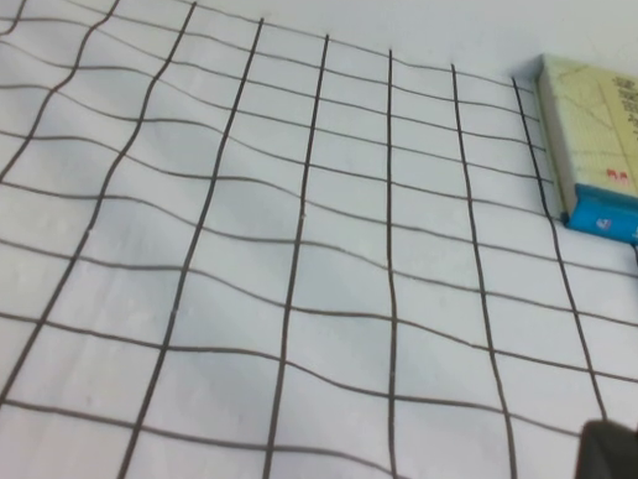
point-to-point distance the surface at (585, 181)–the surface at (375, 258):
5.5 inches
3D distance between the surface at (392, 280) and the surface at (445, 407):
2.9 inches
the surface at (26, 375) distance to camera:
10.7 inches
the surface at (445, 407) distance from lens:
11.8 inches
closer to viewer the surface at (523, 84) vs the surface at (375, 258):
the surface at (375, 258)
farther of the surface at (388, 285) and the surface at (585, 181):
the surface at (585, 181)
